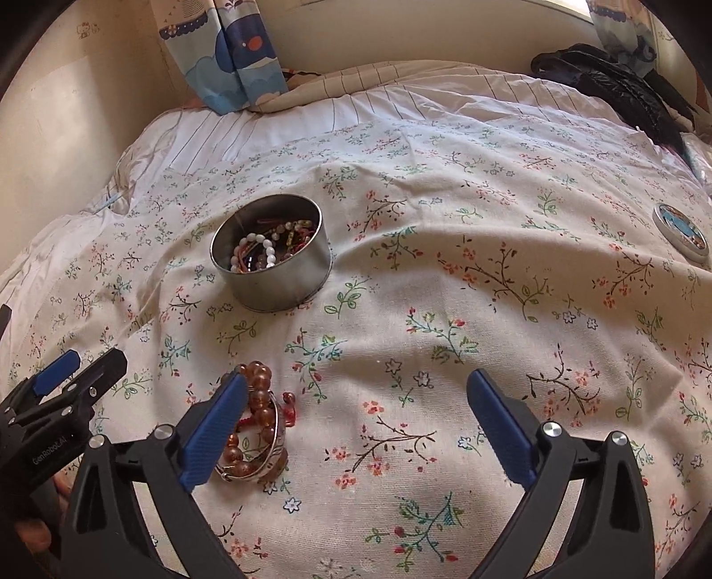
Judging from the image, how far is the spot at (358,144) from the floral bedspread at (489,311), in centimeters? 35.6 cm
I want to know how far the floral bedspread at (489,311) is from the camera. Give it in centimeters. Its depth is about 15.9 cm.
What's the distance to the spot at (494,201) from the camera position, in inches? Its depth is about 8.1 in.
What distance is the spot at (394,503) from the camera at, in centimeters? Around 9.9 cm.
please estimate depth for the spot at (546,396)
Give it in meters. About 0.120 m.
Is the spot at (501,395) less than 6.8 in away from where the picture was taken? yes
